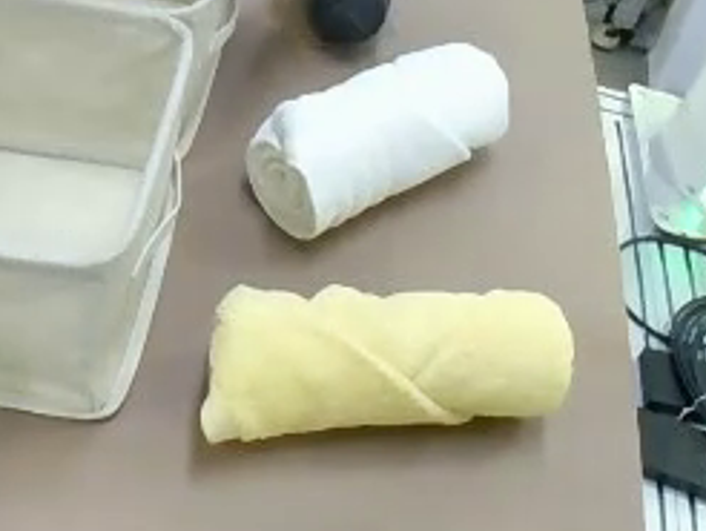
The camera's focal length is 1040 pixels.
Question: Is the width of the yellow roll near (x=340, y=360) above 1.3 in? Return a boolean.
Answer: True

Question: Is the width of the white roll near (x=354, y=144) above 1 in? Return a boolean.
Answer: True

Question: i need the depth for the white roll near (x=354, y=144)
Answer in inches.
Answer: 26.8

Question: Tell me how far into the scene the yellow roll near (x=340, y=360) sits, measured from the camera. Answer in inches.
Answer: 22.6

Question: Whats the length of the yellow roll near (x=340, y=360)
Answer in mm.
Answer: 216

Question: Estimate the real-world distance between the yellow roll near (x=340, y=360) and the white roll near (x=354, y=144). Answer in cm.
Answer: 18.3

